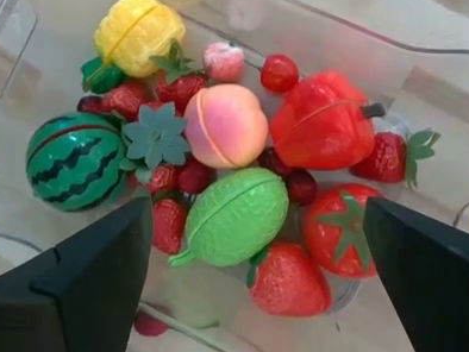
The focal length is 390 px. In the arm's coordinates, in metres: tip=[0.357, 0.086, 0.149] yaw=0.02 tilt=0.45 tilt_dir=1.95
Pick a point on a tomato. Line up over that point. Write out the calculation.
Tomato: pixel (344, 227)
Spot straight below the gripper: (286, 191)
Error right in the picture ≈ 0.032 m
Error up in the picture ≈ -0.019 m
Picture right, in the arm's axes = (cos(yaw), sin(yaw)) = (cos(0.02), sin(0.02)) = (1.000, 0.020)
Picture up, in the arm's axes = (-sin(yaw), cos(yaw)) = (-0.020, 1.000)
Move = error right × picture right + error up × picture up = 0.032 × (1.000, 0.020) + (-0.019) × (-0.020, 1.000) = (0.032, -0.018) m
Target = tip + move = (0.357, 0.086) + (0.032, -0.018) = (0.389, 0.068) m
Distance to move = √(0.032² + (-0.018)²) = 0.037 m
Lined up before the move (within 0.02 m)? 0.037 ≥ 0.02, so no
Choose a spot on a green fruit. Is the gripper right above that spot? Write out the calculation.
Green fruit: pixel (237, 217)
Spot straight below the gripper: (286, 191)
Error right in the picture ≈ -0.028 m
Error up in the picture ≈ -0.014 m
Picture right, in the arm's axes = (cos(yaw), sin(yaw)) = (cos(0.02), sin(0.02)) = (1.000, 0.020)
Picture up, in the arm's axes = (-sin(yaw), cos(yaw)) = (-0.020, 1.000)
Move = error right × picture right + error up × picture up = -0.028 × (1.000, 0.020) + (-0.014) × (-0.020, 1.000) = (-0.028, -0.015) m
Target = tip + move = (0.357, 0.086) + (-0.028, -0.015) = (0.329, 0.071) m
Distance to move = √((-0.028)² + (-0.015)²) = 0.032 m
Lined up (within 0.02 m)? 0.032 ≥ 0.02, so no
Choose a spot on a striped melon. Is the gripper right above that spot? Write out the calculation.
Striped melon: pixel (76, 161)
Spot straight below the gripper: (286, 191)
Error right in the picture ≈ -0.118 m
Error up in the picture ≈ 0.018 m
Picture right, in the arm's axes = (cos(yaw), sin(yaw)) = (cos(0.02), sin(0.02)) = (1.000, 0.020)
Picture up, in the arm's axes = (-sin(yaw), cos(yaw)) = (-0.020, 1.000)
Move = error right × picture right + error up × picture up = -0.118 × (1.000, 0.020) + 0.018 × (-0.020, 1.000) = (-0.118, 0.016) m
Target = tip + move = (0.357, 0.086) + (-0.118, 0.016) = (0.239, 0.102) m
Distance to move = √((-0.118)² + 0.016²) = 0.119 m
Lined up (within 0.02 m)? 0.119 ≥ 0.02, so no
